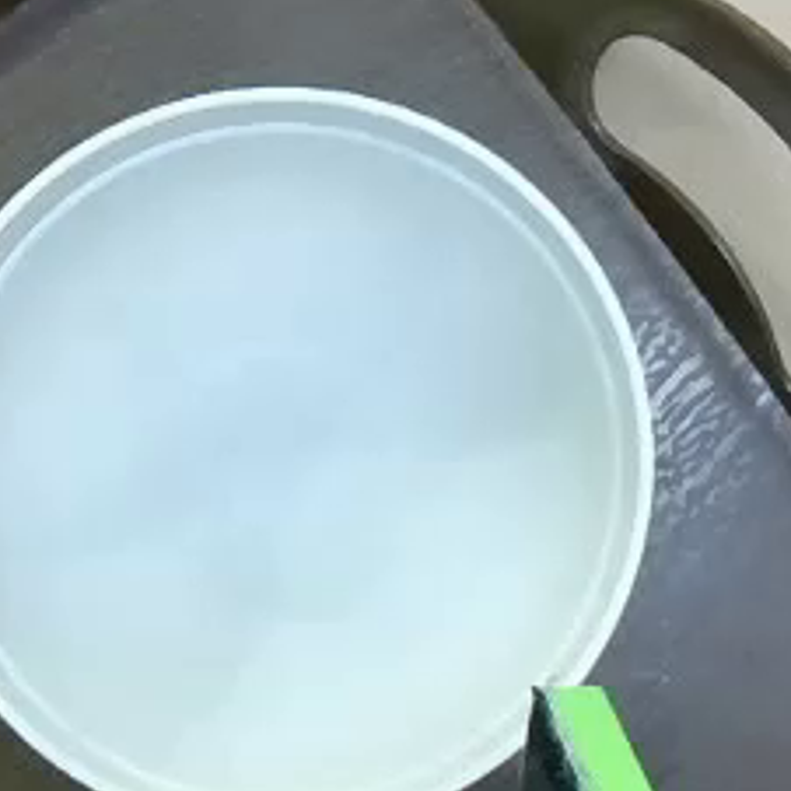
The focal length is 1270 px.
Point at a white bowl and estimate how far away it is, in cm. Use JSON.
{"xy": [281, 418], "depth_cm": 23.0}
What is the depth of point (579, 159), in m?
0.246
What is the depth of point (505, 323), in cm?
20.5
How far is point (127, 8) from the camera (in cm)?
25.7
